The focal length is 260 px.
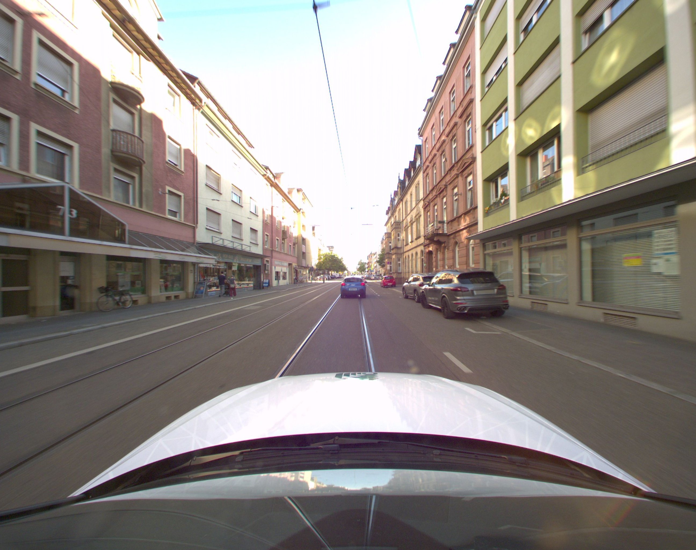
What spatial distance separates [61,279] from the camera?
32.3ft

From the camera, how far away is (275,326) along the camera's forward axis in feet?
25.9

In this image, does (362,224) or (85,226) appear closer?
(85,226)

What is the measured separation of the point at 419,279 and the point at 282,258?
28.2 meters

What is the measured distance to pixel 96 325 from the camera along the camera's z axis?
27.3ft

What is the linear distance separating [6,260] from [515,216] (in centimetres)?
1877

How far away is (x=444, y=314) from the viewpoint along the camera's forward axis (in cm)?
920

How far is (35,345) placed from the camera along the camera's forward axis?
628cm

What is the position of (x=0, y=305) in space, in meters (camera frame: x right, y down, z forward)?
(-11.49, 1.02, 8.49)

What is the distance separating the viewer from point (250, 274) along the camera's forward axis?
30.6m

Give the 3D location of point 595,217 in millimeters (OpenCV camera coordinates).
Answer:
(7003, -1609, 7529)

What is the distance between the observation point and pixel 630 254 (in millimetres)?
6628

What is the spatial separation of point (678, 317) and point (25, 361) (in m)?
13.4

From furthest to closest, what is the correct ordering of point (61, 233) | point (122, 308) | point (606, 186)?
point (122, 308), point (61, 233), point (606, 186)

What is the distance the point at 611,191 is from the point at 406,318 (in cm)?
619

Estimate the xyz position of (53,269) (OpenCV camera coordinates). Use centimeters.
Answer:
(-1112, -14, 968)

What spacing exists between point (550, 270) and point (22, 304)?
1943 centimetres

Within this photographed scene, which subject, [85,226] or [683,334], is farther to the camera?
[85,226]

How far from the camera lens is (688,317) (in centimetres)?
541

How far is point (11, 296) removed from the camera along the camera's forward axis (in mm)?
8932

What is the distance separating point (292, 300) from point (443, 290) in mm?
10169

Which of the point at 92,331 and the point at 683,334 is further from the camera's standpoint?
the point at 92,331

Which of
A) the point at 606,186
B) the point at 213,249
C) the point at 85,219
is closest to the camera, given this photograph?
the point at 606,186
